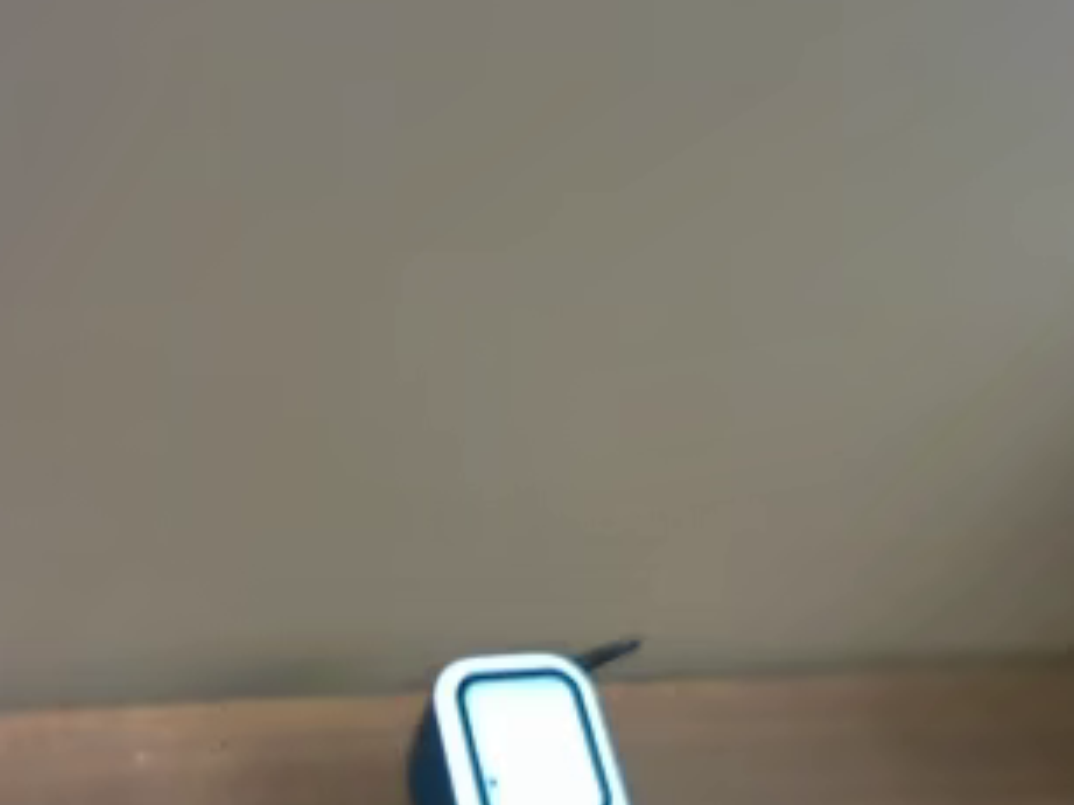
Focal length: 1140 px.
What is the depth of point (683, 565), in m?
0.713
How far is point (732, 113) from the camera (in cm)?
51.8
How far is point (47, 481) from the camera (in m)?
0.499
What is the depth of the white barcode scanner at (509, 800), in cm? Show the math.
Real span ≈ 10.8 cm
Edges: (414, 802), (628, 798)
Apparent span = √((628 − 414)² + (802 − 798)²) = 214 px
Distance from the camera = focal length × real span ÷ apparent span = 1140 × 10.8 ÷ 214 = 57.5 cm
